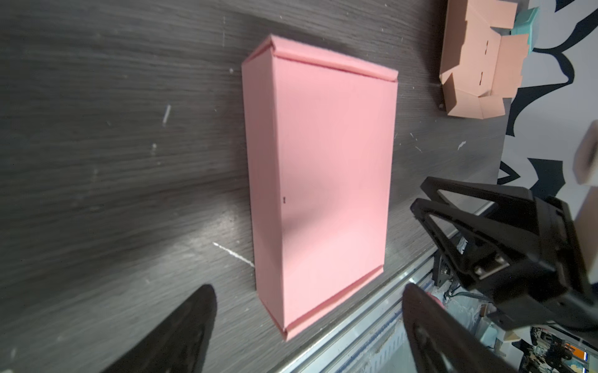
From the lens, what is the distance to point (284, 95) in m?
0.10

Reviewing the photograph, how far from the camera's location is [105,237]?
102mm

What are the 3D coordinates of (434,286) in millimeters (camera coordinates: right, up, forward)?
(226, -180, 371)

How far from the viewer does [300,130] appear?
0.11 meters

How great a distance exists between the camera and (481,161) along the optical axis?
43.6 cm

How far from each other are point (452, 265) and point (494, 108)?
0.32 metres

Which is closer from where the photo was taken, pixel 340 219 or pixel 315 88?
pixel 315 88

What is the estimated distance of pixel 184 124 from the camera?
114 millimetres

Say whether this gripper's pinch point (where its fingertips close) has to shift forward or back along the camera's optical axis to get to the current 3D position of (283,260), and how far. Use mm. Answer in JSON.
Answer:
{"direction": "forward", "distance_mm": 23}

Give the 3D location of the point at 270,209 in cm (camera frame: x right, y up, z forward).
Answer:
(-2.0, -1.6, 11.9)

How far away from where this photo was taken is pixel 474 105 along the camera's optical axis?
34.2 centimetres

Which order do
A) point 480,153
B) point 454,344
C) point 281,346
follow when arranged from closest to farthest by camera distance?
point 454,344 < point 281,346 < point 480,153

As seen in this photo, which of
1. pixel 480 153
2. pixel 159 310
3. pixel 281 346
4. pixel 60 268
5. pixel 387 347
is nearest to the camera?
pixel 60 268

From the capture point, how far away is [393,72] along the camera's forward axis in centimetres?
14.5

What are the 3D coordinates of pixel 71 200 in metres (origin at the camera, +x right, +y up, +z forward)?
(-0.105, -0.009, 0.093)

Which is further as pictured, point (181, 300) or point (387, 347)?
point (387, 347)

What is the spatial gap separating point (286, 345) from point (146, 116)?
20.1 centimetres

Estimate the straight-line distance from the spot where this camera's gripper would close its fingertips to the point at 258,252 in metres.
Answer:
0.06

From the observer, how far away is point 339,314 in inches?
9.07

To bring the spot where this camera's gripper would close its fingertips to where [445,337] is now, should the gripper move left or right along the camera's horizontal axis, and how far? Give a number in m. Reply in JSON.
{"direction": "right", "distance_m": 0.045}

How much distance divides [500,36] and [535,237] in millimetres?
389

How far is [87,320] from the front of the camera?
0.340ft

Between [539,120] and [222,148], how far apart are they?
0.74m

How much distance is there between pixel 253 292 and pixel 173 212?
3.28 inches

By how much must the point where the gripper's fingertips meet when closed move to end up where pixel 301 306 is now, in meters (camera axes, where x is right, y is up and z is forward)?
(-0.002, -0.024, 0.037)

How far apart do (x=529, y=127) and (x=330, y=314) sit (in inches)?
26.25

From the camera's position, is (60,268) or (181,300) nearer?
(60,268)
